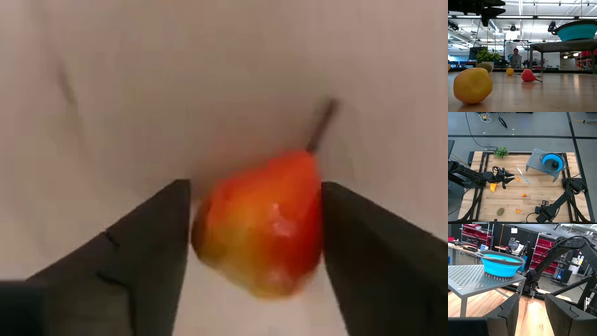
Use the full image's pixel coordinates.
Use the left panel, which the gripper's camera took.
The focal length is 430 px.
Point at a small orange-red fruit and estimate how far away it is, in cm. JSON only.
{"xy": [259, 238], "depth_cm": 9.3}
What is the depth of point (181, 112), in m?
0.104
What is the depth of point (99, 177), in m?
0.107
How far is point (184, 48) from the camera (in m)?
0.100
